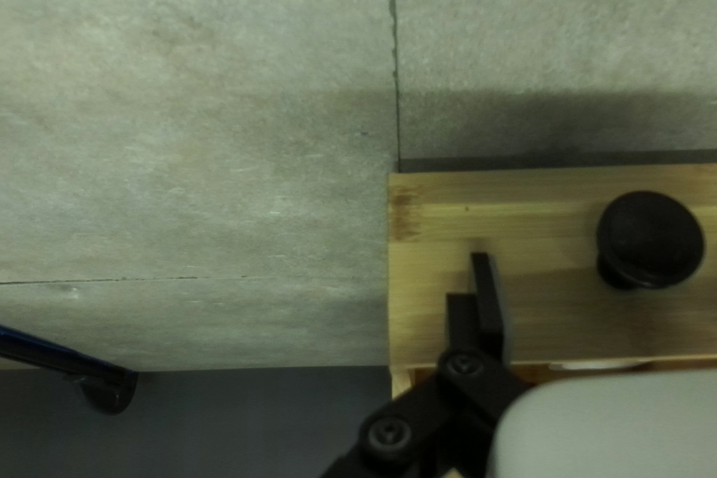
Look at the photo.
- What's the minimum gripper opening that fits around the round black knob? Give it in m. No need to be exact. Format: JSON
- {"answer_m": 0.03}
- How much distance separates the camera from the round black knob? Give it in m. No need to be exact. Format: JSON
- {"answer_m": 0.16}
